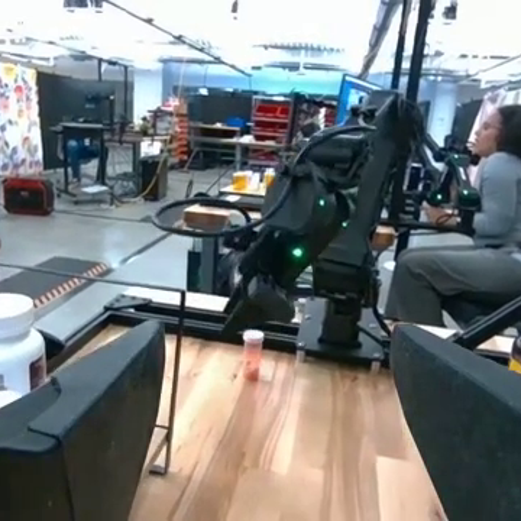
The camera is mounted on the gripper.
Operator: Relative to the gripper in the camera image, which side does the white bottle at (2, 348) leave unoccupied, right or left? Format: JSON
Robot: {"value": "right"}
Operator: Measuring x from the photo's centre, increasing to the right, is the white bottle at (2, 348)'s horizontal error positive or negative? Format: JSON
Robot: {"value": "negative"}
